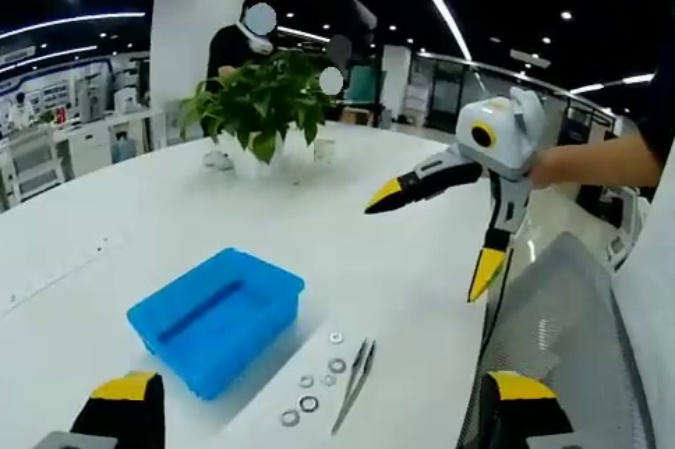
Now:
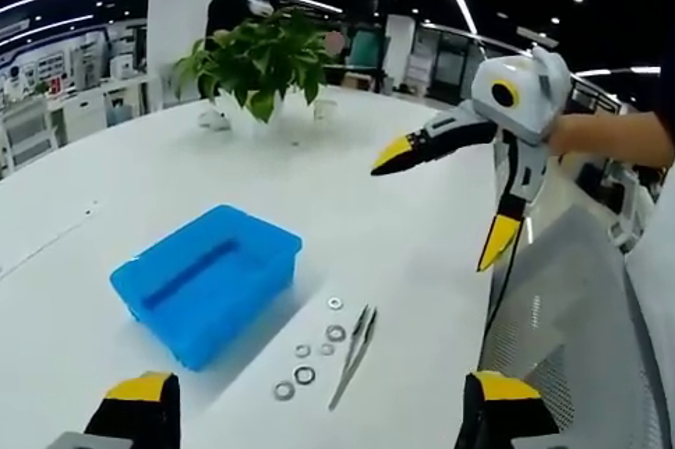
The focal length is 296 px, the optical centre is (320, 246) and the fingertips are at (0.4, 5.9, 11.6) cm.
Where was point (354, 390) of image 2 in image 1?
[354, 417]
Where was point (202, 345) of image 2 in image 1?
[214, 377]
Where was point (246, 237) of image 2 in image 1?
[252, 278]
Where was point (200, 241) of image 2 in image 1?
[209, 282]
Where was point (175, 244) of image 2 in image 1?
[186, 284]
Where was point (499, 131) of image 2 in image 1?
[485, 169]
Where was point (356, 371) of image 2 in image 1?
[356, 400]
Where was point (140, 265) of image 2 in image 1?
[155, 303]
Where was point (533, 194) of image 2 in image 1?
[516, 226]
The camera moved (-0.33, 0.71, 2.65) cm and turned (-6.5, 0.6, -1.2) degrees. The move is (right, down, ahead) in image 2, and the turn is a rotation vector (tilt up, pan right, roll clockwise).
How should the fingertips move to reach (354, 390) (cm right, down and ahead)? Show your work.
Match in image 1: (354, 417)
Lens distortion: too large to triangulate
Depth ≈ 23.3 cm
Right of the camera ≈ 2.9 cm
Down from the camera ≈ 12.5 cm
Offset = (right, down, depth) − fingertips = (2.9, 12.5, 23.3) − (0.4, 5.9, 11.6) = (2.5, 6.6, 11.7) cm
Is that point where the fingertips would close? no
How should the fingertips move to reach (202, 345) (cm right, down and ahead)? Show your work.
Match in image 1: (214, 377)
Lens distortion: too large to triangulate
Depth ≈ 22.0 cm
Right of the camera ≈ -9.6 cm
Down from the camera ≈ 8.1 cm
Offset = (right, down, depth) − fingertips = (-9.6, 8.1, 22.0) − (0.4, 5.9, 11.6) = (-10.0, 2.2, 10.4) cm
Is that point where the fingertips would close? no
